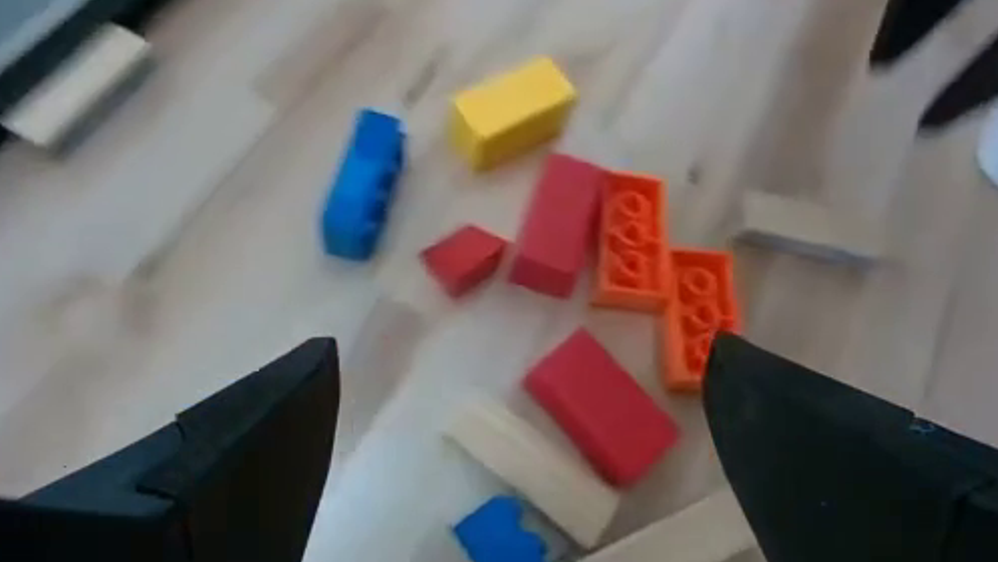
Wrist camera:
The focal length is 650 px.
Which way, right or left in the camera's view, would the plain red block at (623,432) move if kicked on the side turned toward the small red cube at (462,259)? right
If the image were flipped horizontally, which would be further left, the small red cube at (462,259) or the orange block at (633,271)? the orange block
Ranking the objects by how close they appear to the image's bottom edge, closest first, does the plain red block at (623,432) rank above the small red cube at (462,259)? yes
